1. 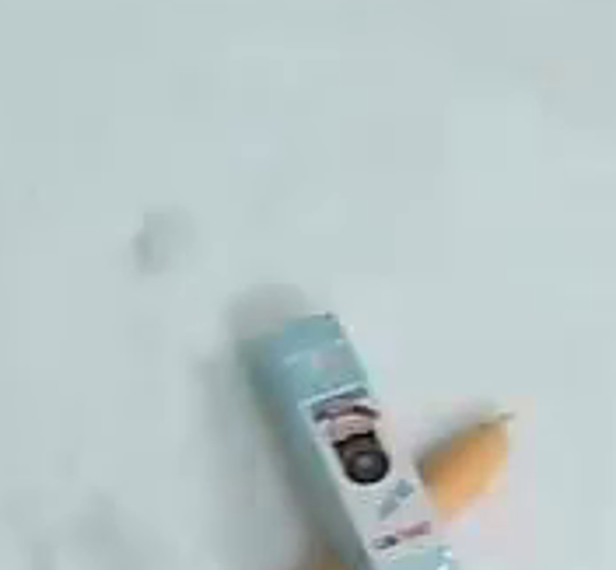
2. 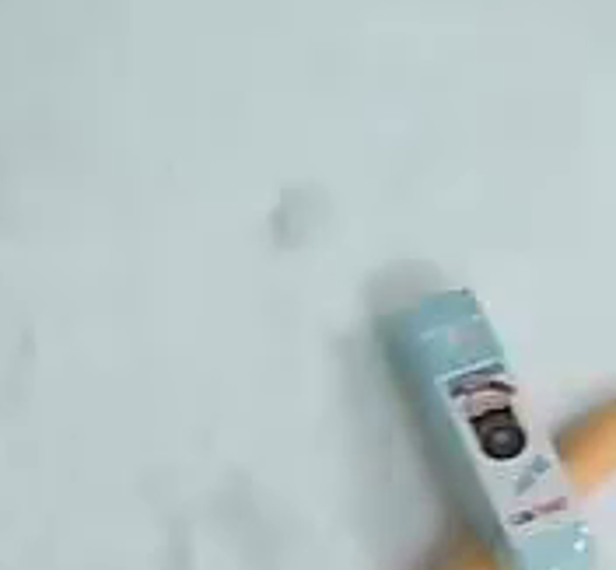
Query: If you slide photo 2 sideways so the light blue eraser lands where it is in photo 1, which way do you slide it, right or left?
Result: left
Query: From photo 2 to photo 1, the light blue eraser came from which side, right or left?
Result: right
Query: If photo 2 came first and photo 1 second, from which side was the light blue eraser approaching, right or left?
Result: right
